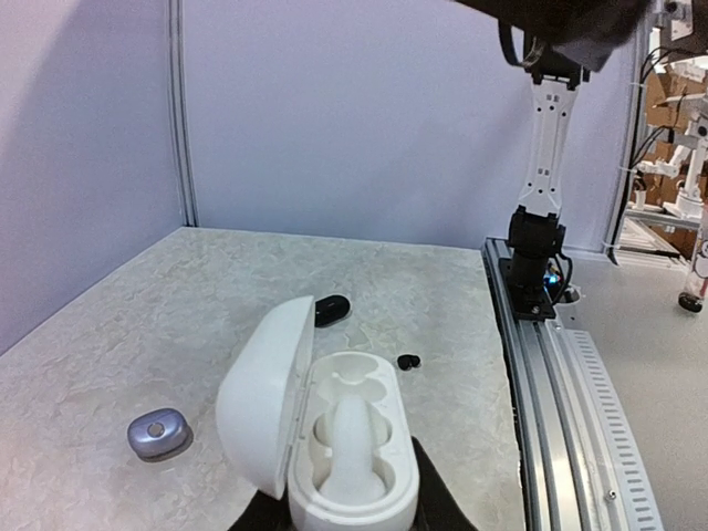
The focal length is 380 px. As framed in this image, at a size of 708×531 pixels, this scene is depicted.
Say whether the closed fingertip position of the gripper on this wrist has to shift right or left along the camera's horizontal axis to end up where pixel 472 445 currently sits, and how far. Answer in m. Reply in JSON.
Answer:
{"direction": "right", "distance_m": 0.118}

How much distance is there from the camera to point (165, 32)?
0.709 metres

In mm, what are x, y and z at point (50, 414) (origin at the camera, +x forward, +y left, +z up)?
(318, 353, -181)

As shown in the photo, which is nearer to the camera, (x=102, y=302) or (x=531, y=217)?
(x=531, y=217)

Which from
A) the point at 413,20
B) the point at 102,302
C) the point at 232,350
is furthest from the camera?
the point at 413,20

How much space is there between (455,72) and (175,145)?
2.206 ft

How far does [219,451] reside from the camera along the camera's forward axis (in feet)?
1.027

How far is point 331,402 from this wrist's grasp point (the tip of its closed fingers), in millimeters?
25

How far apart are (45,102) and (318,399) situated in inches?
27.27

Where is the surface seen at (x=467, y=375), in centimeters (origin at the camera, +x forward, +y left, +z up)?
(41.4, -13.7, -13.5)

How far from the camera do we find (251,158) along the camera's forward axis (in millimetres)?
838

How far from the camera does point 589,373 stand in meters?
0.397

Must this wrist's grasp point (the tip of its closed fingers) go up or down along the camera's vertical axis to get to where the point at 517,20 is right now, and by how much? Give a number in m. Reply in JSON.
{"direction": "up", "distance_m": 0.144}

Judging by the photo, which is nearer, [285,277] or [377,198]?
[285,277]

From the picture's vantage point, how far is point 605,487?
251mm

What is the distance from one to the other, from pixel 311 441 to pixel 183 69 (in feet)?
3.129

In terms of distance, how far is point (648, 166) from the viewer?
0.933 m

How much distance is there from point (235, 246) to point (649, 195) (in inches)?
51.83

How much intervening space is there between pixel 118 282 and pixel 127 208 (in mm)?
182

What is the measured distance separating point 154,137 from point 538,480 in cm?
92.9

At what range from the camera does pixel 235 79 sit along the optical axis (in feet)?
2.505

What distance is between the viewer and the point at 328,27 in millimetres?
676

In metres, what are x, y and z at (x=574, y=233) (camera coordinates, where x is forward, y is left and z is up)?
(0.734, -0.496, 0.058)

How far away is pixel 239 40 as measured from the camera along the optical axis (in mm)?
723

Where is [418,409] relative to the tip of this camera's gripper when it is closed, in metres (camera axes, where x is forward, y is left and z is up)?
(0.277, -0.070, -0.104)

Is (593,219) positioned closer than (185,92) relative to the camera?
Yes

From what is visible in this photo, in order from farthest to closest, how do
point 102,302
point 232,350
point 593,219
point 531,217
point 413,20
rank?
point 593,219 → point 413,20 → point 102,302 → point 531,217 → point 232,350
